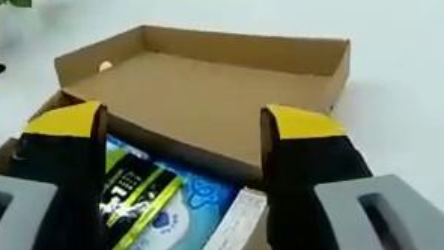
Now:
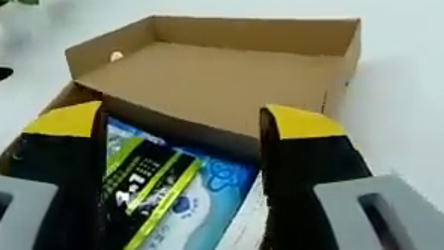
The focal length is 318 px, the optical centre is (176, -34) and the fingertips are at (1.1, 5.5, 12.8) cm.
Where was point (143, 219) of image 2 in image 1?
[123, 232]
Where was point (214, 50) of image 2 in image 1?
[203, 64]
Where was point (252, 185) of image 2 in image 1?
[231, 204]
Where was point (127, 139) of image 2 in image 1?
[111, 151]
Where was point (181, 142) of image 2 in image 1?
[164, 157]
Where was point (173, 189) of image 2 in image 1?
[154, 203]
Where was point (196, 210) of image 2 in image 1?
[175, 225]
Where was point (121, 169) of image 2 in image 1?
[104, 181]
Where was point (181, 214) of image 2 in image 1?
[160, 229]
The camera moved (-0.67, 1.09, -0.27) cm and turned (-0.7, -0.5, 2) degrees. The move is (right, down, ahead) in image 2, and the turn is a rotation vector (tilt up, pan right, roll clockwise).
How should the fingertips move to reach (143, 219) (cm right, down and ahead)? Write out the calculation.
Match in image 1: (123, 232)
Lens distortion: too large to triangulate
Depth by eye ~ 17.9 cm
Right of the camera ~ -2.4 cm
Down from the camera ~ 18.8 cm
From the fingertips = (right, down, depth) - fingertips = (-2.4, 18.8, 17.9) - (1.1, 5.5, 12.8) = (-3.5, 13.3, 5.1) cm
Between the fingers? no
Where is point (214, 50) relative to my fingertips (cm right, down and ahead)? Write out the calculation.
Match in image 1: (203, 64)
Lens distortion: small
Corrected for the turn = (203, 64) rotated by (0.7, 0.5, -2) degrees = (209, 59)
Disparity in y = 59 - 50 = 9 px, too small to triangulate
Depth by eye ~ 38.9 cm
Right of the camera ~ 4.8 cm
Down from the camera ~ 10.6 cm
From the fingertips = (right, down, depth) - fingertips = (4.8, 10.6, 38.9) - (1.1, 5.5, 12.8) = (3.7, 5.1, 26.1) cm
Between the fingers? no
